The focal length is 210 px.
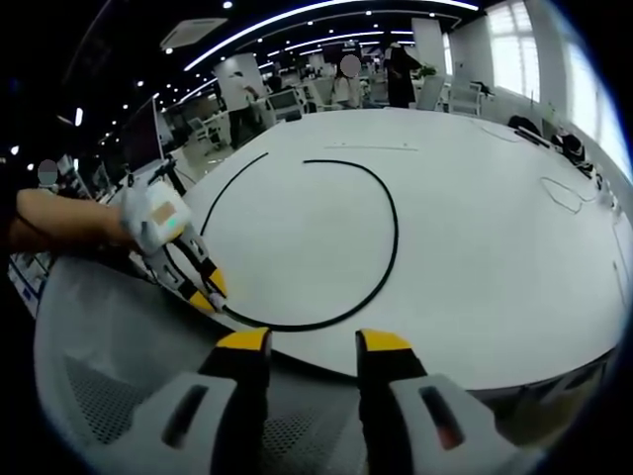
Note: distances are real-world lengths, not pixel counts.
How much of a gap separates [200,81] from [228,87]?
231.1 centimetres

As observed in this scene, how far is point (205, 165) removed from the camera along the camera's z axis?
142.34 inches

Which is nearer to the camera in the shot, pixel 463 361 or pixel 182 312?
pixel 463 361

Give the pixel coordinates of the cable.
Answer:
[396,237]

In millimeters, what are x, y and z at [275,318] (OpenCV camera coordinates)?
(-52, 101, 253)

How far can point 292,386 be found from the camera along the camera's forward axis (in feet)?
0.609

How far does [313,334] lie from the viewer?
8.98 inches

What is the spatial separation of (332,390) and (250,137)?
182.01 inches

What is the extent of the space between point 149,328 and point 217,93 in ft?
19.506

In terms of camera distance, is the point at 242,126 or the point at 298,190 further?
the point at 242,126

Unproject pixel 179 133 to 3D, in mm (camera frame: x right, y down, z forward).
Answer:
(-3489, -2740, 4003)

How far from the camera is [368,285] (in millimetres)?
259

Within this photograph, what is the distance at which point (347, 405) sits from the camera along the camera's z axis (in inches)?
6.26

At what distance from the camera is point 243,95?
3039 millimetres

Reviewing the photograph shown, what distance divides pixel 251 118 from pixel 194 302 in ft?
13.693

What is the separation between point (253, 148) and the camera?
0.804m

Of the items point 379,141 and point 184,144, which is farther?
point 184,144

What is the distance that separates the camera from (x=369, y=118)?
2.692 feet
